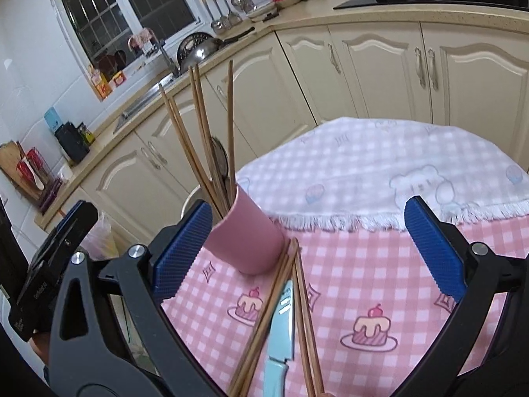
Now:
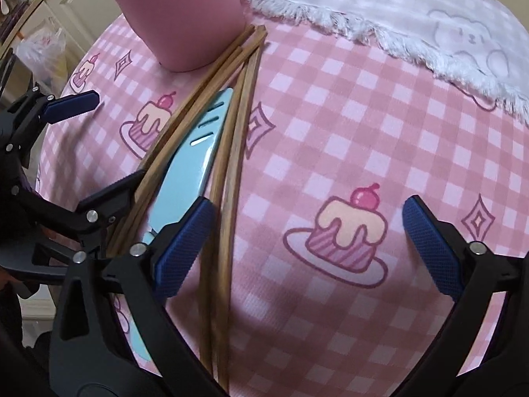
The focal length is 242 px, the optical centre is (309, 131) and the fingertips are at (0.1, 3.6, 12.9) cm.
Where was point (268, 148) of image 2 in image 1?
[321, 304]
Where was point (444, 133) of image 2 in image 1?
[411, 264]
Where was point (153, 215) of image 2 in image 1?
[269, 350]
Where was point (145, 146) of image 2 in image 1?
[251, 319]
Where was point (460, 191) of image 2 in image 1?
[428, 289]
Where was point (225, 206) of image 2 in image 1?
[307, 336]
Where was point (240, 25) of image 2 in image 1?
[281, 239]
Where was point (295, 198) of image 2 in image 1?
[340, 323]
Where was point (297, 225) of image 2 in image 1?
[345, 334]
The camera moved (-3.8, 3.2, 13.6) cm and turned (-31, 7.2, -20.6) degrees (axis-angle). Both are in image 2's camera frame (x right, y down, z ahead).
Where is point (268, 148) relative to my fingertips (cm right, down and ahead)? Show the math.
In image 1: (321, 304)
Lens distortion: too large to triangulate
Depth by eye ≈ 13.3 cm
Right of the camera = (x − centre x) × depth ÷ focal length = (268 − 309) × 13.3 ÷ 242 = -2.3 cm
Down from the camera = (y − centre y) × depth ÷ focal length = (148 − 131) × 13.3 ÷ 242 = 0.9 cm
Offset = (right, down, depth) − fingertips = (-2.3, 0.9, 13.3) − (0.1, 3.6, 12.9) = (-2.4, -2.7, 0.4) cm
Between the fingers? no
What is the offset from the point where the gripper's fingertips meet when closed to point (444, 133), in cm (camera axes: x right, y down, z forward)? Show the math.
In image 1: (411, 264)
Lens distortion: noticeable, but triangulation still works here
Corrected for the turn = (411, 264) rotated by (31, -7.2, 20.6) degrees = (343, 139)
Parallax in x = 343 − 444 = -101 px
Pixels from centre = 343 − 309 = 34 px
Depth = (focal length × move right − pixels from centre × move ahead) ÷ parallax = (242 × (-3.8) − 34 × 13.6) ÷ (-101) = (-919.6 − 462.4) ÷ (-101) = -1382 ÷ (-101) = 13.7 cm
Right of the camera ≈ 8.6 cm
Down from the camera ≈ 0.2 cm
Offset = (right, down, depth) − fingertips = (8.6, 0.2, 13.7) − (0.1, 3.6, 12.9) = (8.5, -3.4, 0.8) cm
Between the fingers? no
